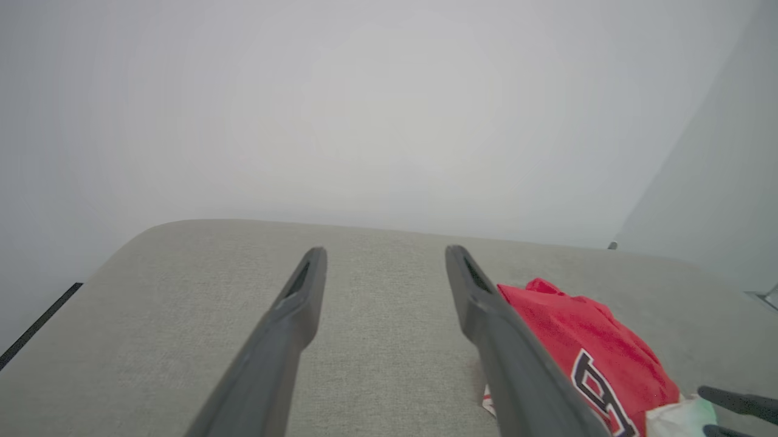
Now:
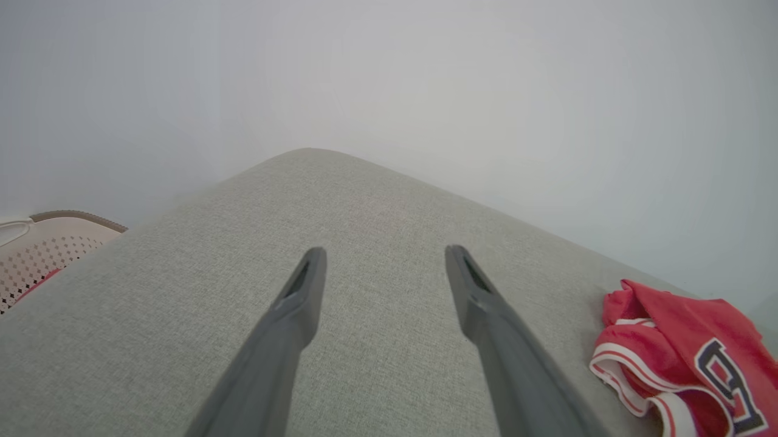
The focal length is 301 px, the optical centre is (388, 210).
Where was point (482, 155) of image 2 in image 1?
[357, 181]
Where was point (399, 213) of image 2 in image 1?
[268, 297]
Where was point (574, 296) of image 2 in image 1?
hidden
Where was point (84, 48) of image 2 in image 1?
out of view
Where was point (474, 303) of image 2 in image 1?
on the gripper
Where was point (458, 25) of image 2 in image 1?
[287, 60]
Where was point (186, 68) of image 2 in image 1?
out of view
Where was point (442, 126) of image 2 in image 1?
[307, 163]
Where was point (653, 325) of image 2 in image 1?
hidden
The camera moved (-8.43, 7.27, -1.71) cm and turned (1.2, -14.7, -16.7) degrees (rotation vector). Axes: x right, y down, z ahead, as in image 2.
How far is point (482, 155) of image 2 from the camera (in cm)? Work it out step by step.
Same point in image 1: (357, 181)
Lens distortion: small
With the camera's turn undone = (357, 181) rotated by (-1.2, 14.7, 16.7) degrees = (442, 191)
Shift in x = 442 - 482 = -40 px
Pixels from centre = 442 - 388 = 54 px
Depth = (focal length × move right - pixels from centre × move ahead) / shift = (301 × (-8.43) - 54 × (-1.71)) / (-40) = (-2537.43 - (-92.34)) / (-40) = -2445.09 / (-40) = 61.1 cm
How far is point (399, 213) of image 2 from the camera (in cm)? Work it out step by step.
Same point in image 1: (268, 297)
Lens distortion: small
With the camera's turn undone = (268, 297) rotated by (-1.2, 14.7, 16.7) degrees = (331, 272)
Shift in x = 331 - 399 = -68 px
Pixels from centre = 331 - 388 = -57 px
Depth = (focal length × move right - pixels from centre × move ahead) / shift = (301 × (-8.43) - (-57) × (-1.71)) / (-68) = (-2537.43 - 97.47) / (-68) = -2634.9 / (-68) = 38.7 cm
